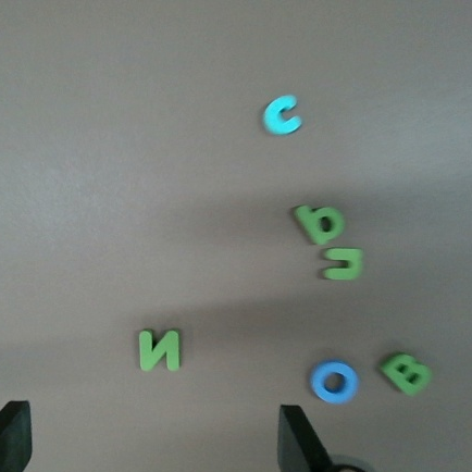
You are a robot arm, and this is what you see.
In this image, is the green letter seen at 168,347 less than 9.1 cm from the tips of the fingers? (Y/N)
N
